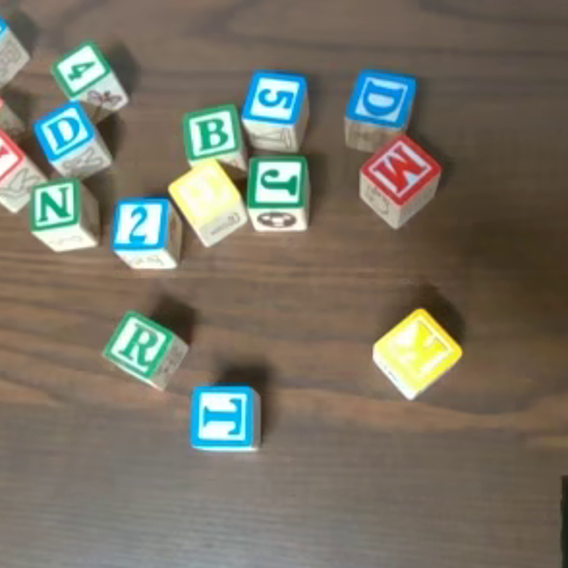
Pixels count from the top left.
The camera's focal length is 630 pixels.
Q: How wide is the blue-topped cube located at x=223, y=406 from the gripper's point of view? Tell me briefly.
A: Close to 3.3cm.
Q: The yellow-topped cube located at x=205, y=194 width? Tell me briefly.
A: Just about 3.1cm.
